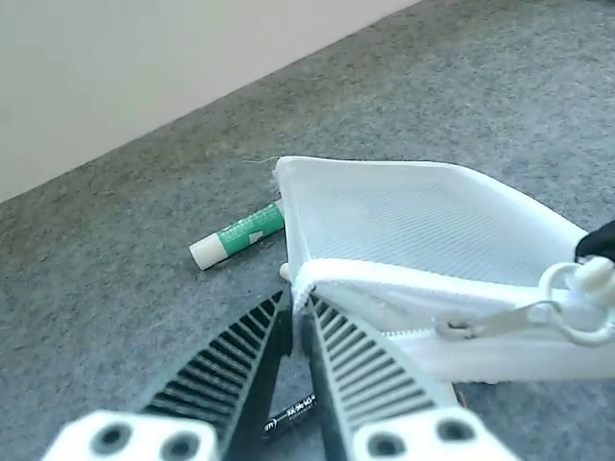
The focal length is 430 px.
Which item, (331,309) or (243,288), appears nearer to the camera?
(331,309)

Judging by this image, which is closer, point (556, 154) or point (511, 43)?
point (556, 154)

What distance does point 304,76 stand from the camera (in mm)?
491

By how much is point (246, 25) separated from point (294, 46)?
6.4cm

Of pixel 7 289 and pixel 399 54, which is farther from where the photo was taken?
pixel 399 54

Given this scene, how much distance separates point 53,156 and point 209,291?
0.883 ft

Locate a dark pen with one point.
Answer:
[291, 417]

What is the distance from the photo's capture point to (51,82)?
16.28 inches

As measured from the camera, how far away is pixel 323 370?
0.103m

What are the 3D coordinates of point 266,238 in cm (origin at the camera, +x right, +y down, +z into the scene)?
(-3.2, 0.5, 33.3)

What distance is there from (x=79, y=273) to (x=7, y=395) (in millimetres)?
102

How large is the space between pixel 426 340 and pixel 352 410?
0.055 m

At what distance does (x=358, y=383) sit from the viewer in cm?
9.4

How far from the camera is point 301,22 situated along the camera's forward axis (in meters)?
0.499

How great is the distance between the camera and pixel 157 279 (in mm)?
333

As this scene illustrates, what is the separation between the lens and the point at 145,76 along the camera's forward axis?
45.2 centimetres

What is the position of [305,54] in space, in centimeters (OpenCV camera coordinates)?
(-0.4, -21.4, 52.2)

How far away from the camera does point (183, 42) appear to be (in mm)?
451
